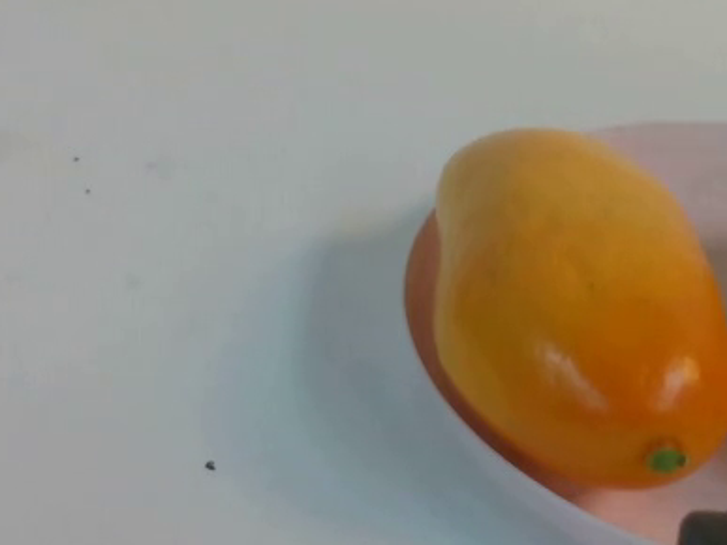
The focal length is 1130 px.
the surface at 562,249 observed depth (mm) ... 254
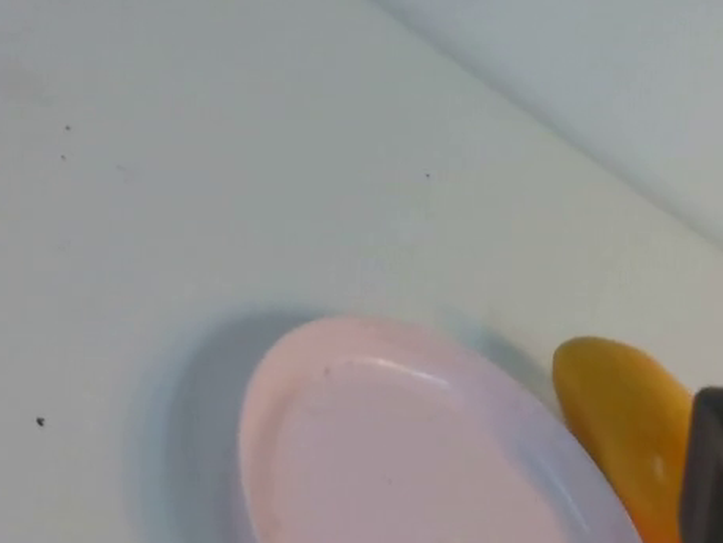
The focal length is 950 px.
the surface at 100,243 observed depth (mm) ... 364
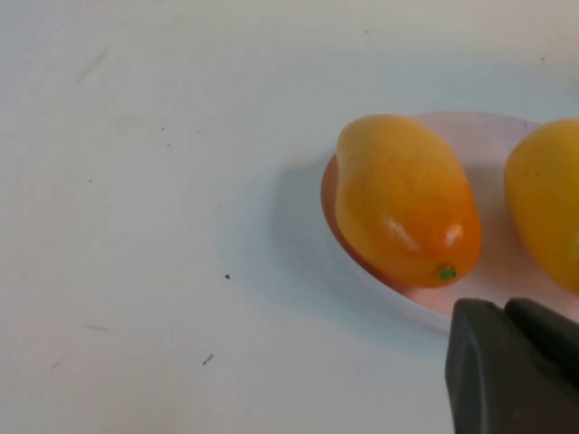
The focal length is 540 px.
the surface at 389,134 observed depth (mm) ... 277
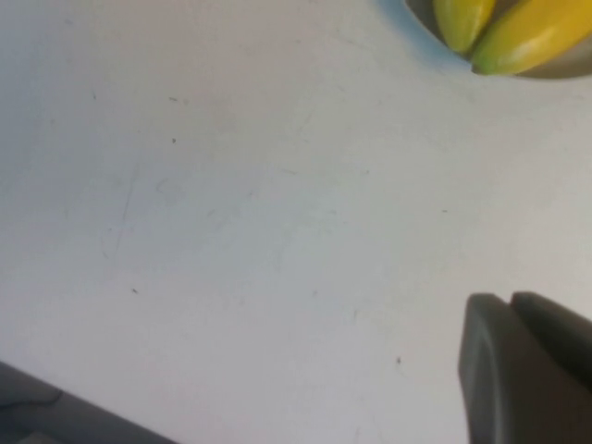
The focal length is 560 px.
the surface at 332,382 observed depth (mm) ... 345
